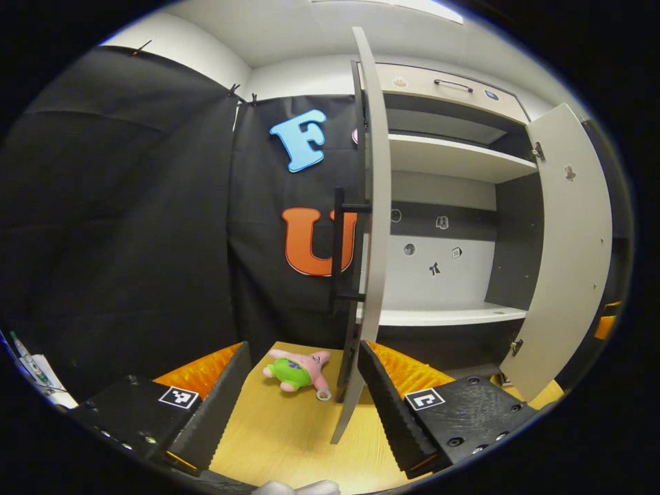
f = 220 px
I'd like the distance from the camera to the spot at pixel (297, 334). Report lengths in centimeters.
88.5
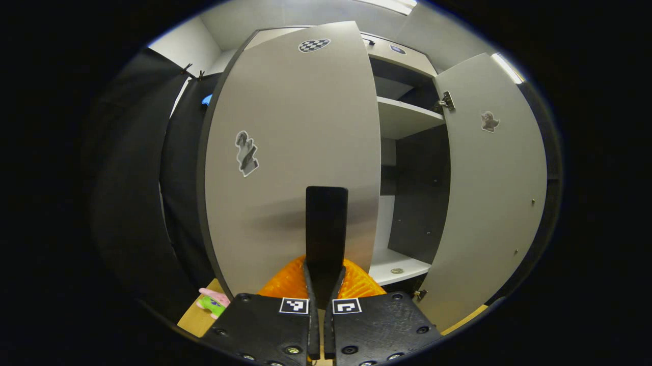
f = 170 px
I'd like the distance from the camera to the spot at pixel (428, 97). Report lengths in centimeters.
30.2
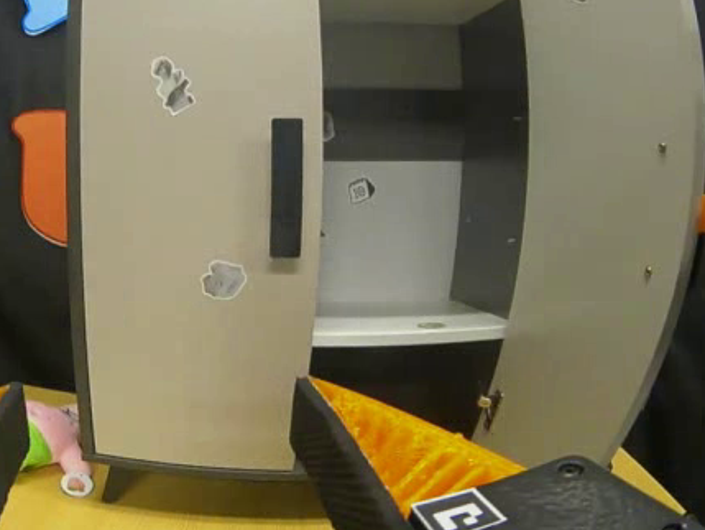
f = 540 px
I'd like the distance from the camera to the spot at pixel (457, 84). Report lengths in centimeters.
76.7
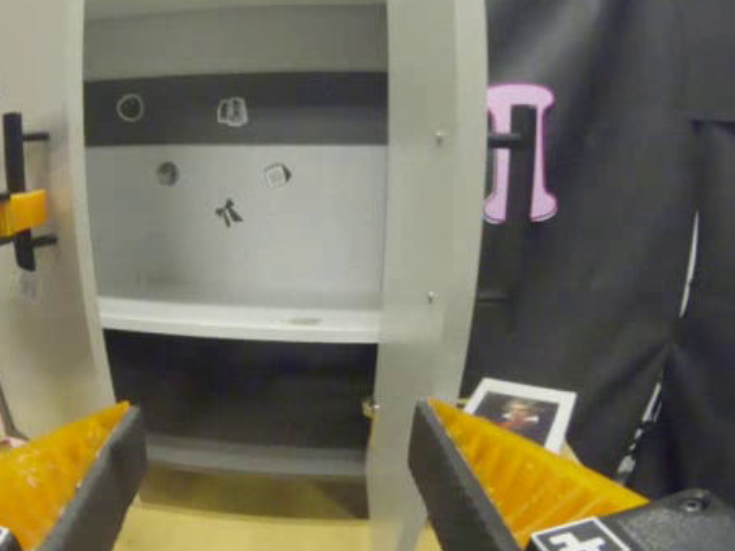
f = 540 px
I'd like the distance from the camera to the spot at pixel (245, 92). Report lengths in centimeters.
73.2
